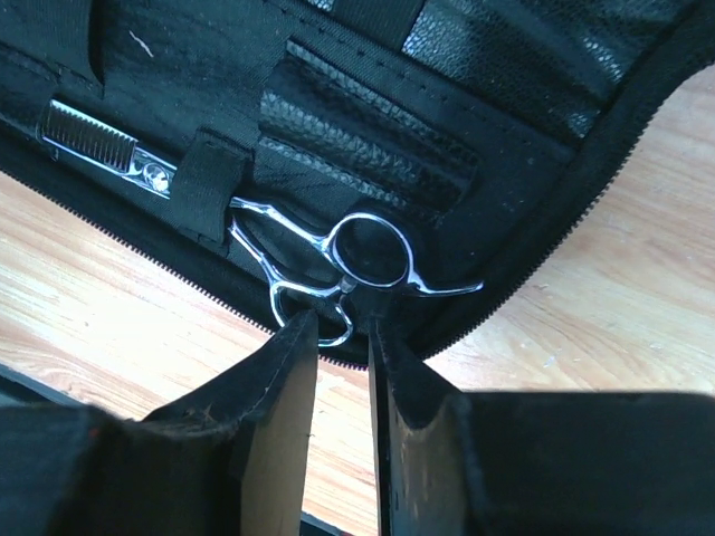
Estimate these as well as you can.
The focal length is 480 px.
the spot at x=34, y=303 z-depth	234 millimetres
viewer distance to the spot at x=698, y=191	109 millimetres
range to the spot at x=232, y=169	135 millimetres
the spot at x=546, y=295 depth estimate	138 millimetres
the spot at x=524, y=180 distance from the spot at x=546, y=295	39 millimetres
